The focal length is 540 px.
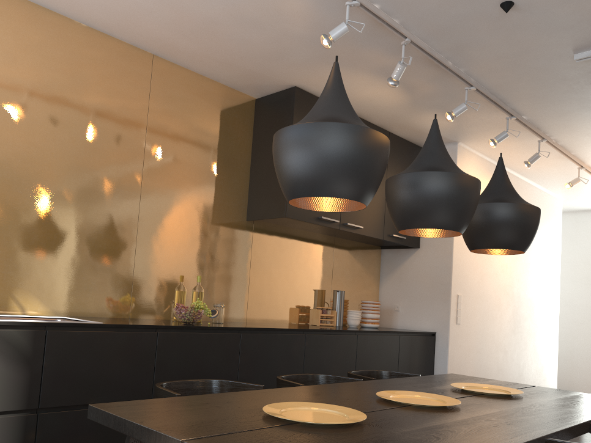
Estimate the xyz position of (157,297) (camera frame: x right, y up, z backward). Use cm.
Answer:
(-100, -55, -387)

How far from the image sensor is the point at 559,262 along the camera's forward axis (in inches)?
295

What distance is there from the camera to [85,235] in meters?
3.52

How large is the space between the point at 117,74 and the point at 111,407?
2672mm

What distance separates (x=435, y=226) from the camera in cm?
226

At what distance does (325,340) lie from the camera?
4.10 metres

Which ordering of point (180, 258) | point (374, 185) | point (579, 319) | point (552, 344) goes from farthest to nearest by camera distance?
point (579, 319), point (552, 344), point (180, 258), point (374, 185)

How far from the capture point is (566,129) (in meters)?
4.94

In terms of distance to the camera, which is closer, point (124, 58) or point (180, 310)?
point (180, 310)

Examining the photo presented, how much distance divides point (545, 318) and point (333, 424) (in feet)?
20.4

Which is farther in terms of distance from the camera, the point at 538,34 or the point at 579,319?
the point at 579,319

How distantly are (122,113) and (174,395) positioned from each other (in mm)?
2317

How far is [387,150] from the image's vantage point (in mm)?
1851

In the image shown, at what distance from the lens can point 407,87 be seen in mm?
4278

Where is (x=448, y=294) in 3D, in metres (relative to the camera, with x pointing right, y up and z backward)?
(1.50, -0.72, -5.27)

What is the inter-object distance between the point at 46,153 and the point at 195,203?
3.75 feet

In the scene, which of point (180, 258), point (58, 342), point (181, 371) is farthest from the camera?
point (180, 258)

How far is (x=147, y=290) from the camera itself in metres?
3.82

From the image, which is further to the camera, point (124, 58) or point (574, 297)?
point (574, 297)

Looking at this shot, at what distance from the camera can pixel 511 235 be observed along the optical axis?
2730 mm

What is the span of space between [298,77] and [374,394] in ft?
8.66

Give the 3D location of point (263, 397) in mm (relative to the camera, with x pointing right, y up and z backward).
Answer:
(-126, -704, -2114)

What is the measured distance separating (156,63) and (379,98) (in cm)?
177
